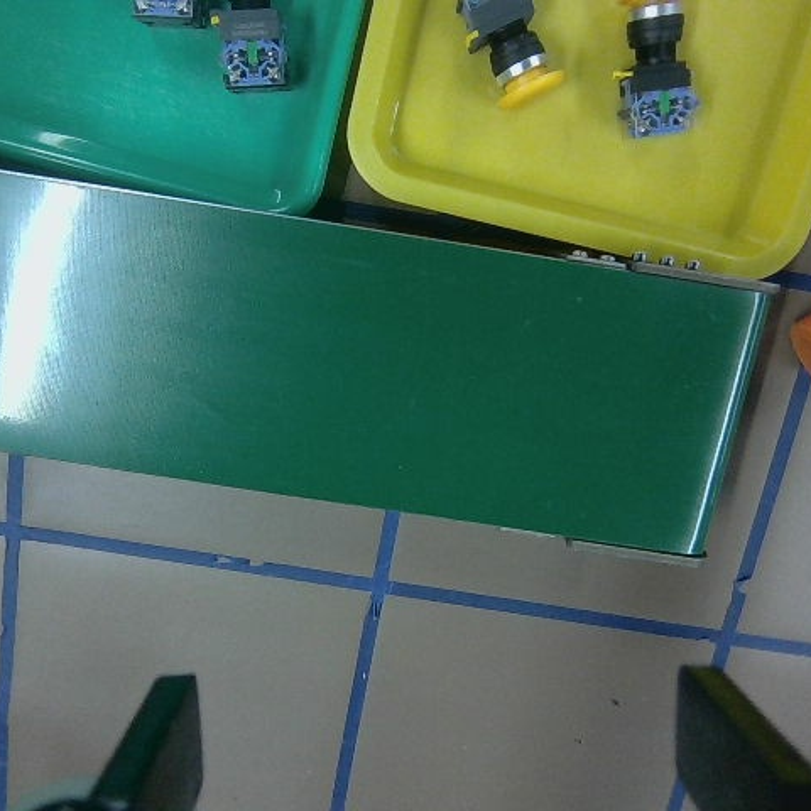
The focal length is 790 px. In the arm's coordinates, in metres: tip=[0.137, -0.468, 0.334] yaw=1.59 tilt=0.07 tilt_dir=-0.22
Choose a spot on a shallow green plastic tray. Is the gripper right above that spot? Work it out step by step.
Shallow green plastic tray: at (73, 88)
Spot straight below the gripper: (406, 426)
Offset right in the picture ≈ -0.186 m
Offset up in the picture ≈ 0.191 m
Picture right, in the arm's axes = (cos(yaw), sin(yaw)) = (cos(1.59), sin(1.59)) = (-0.019, 1.000)
Picture up, in the arm's axes = (-sin(yaw), cos(yaw)) = (-1.000, -0.019)
Move = offset right · picture right + offset up · picture up = -0.186 · (-0.019, 1.000) + 0.191 · (-1.000, -0.019) = (-0.187, -0.190) m
Target = tip + move = (0.137, -0.468) + (-0.187, -0.190) = (-0.050, -0.658) m
Distance to move = √((-0.187)² + (-0.190)²) = 0.267 m
Lined up (within 0.02 m)? 0.267 ≥ 0.02, so no
